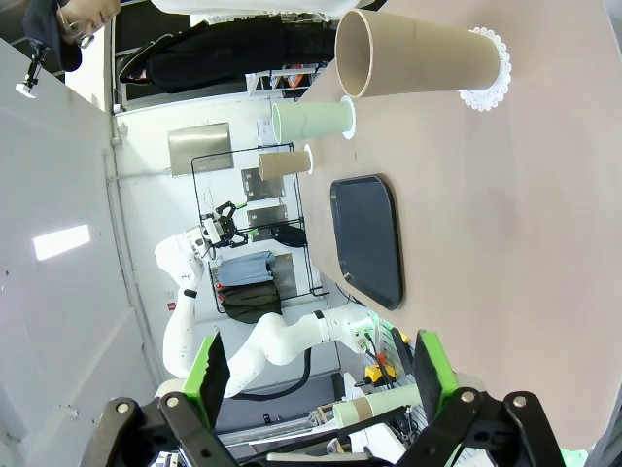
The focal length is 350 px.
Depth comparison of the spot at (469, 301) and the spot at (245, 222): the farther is the spot at (245, 222).
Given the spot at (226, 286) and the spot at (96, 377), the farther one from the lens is the spot at (226, 286).
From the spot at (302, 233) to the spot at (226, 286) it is 1.20 metres.
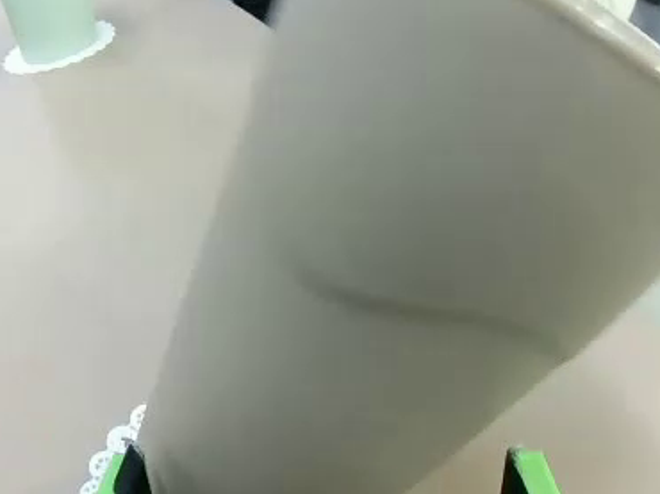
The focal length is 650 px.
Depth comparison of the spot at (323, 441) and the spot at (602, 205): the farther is the spot at (323, 441).
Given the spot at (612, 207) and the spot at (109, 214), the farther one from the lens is the spot at (109, 214).
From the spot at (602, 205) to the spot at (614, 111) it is 0.01 metres.
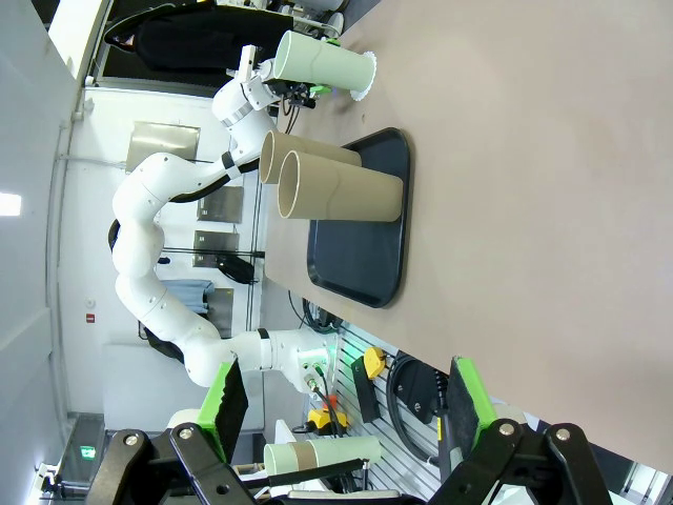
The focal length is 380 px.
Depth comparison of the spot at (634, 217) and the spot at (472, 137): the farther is the spot at (472, 137).
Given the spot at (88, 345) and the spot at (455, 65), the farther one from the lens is the spot at (88, 345).
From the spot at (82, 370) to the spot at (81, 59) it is 3.60 metres.
